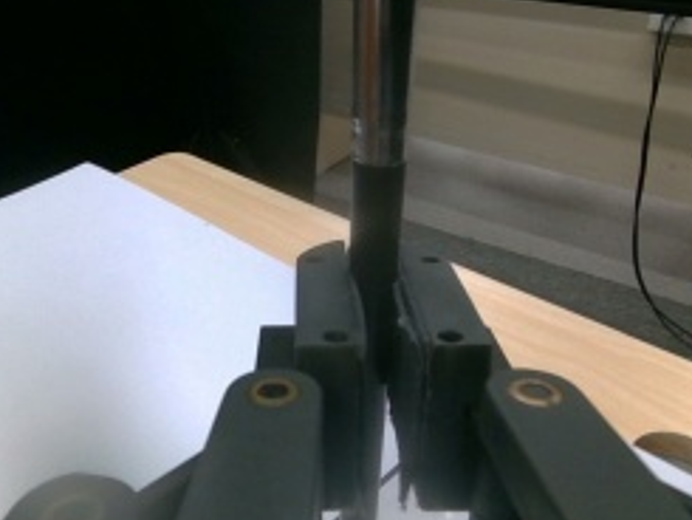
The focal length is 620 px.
range to the point at 196,284 ... 422 millimetres.
measured distance the point at 667,134 to the barrel near 379,216 ... 1363 millimetres.
the barrel near 379,216 vs the point at 103,120 closest ... The barrel near 379,216.
farther item, the point at 176,320 vs the point at 281,145 ... The point at 281,145.
range offset the point at 481,105 behind the point at 667,134 ... 229 millimetres.
